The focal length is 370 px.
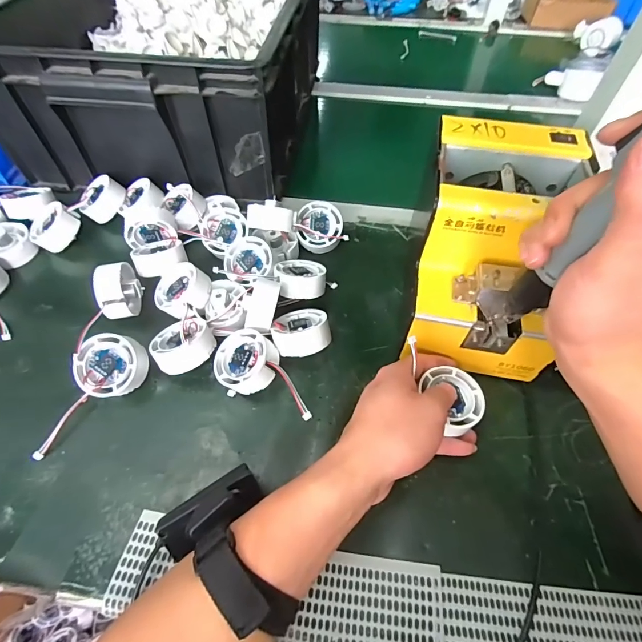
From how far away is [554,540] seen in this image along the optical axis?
27.7 centimetres

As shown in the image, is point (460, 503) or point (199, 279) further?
point (199, 279)

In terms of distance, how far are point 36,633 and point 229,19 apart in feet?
3.507

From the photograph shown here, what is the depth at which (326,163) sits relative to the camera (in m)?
0.730

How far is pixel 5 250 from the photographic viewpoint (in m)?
0.433

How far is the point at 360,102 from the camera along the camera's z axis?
67.8 cm

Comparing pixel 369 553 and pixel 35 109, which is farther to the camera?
pixel 35 109

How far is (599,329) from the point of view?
0.609ft

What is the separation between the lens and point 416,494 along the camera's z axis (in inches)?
11.67

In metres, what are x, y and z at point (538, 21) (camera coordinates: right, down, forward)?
(0.482, -0.663, 0.829)

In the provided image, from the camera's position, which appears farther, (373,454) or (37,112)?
(37,112)

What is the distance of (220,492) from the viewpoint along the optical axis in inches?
10.17

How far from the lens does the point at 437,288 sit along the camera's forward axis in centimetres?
31.1

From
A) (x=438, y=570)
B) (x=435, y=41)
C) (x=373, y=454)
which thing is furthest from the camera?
(x=435, y=41)

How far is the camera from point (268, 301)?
0.345m

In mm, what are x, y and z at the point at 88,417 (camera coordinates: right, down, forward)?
(-207, 86, 334)

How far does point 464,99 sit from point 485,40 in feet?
1.050

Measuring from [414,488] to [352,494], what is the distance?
0.321ft

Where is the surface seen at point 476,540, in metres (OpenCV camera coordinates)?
(0.115, 0.162, 0.277)

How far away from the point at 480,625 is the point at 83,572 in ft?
0.904

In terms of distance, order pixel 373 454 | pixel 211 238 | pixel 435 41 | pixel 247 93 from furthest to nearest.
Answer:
1. pixel 435 41
2. pixel 211 238
3. pixel 247 93
4. pixel 373 454

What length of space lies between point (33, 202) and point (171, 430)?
0.344 meters

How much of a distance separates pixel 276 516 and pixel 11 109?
505 mm
